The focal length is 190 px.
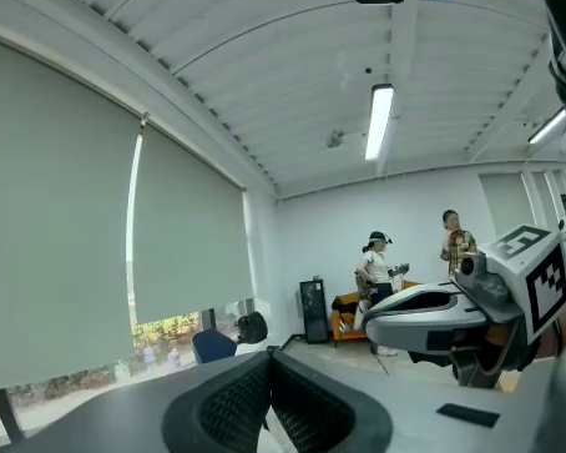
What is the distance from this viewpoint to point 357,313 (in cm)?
235.3

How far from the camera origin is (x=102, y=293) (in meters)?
0.806

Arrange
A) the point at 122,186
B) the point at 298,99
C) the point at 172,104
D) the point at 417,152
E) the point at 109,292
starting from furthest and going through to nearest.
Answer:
the point at 417,152 → the point at 298,99 → the point at 172,104 → the point at 122,186 → the point at 109,292

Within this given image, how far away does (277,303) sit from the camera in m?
2.943

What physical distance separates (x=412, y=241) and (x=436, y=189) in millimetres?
1265

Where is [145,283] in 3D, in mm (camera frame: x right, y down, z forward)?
(-1003, 392, 1124)

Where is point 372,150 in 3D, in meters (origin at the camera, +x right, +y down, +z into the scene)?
(1.221, -1.067, 2.466)

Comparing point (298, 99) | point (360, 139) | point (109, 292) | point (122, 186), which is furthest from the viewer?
point (360, 139)

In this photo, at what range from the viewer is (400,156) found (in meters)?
3.319

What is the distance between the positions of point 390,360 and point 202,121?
3569mm

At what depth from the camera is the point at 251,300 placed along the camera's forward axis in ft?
8.881

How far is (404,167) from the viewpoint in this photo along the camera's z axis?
3.438 metres

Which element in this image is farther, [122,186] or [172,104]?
[172,104]

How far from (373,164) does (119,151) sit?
3962 millimetres

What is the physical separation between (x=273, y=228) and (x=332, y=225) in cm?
118.4

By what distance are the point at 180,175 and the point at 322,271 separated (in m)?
2.943

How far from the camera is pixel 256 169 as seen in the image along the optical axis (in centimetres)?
308.7

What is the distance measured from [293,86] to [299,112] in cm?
40.4

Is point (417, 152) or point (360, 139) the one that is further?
point (417, 152)

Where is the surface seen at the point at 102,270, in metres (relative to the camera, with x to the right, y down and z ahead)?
(-1.110, 0.230, 0.851)

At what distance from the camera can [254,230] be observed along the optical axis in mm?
2989

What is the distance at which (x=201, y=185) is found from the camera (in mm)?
2093

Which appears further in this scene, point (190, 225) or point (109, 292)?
point (190, 225)
